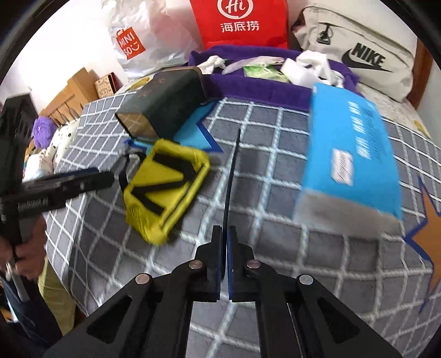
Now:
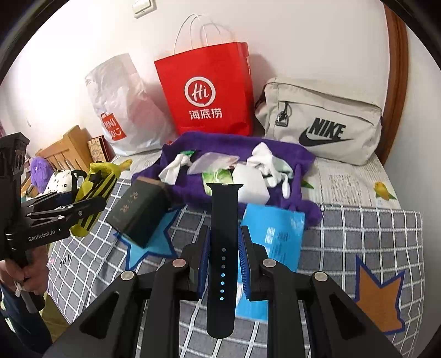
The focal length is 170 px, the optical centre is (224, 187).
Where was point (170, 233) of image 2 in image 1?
[206, 124]
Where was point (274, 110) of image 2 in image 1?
[314, 30]
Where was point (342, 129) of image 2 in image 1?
[382, 60]
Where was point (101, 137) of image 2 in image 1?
[110, 74]
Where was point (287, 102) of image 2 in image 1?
[328, 24]
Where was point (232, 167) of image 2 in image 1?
[279, 64]
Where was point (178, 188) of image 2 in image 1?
[218, 76]
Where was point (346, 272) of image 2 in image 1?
[413, 187]
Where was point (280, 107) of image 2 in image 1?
[321, 29]
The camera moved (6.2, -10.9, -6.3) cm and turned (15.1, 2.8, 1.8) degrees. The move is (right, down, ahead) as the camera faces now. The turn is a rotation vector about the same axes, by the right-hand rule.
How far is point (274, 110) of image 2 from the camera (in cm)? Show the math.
Match in image 1: (314, 30)
Lens distortion: too large to triangulate
Depth ≈ 38.2 cm
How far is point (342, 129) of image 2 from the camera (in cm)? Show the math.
Match in image 1: (382, 60)
Lens distortion: too large to triangulate
Depth ≈ 31.1 cm
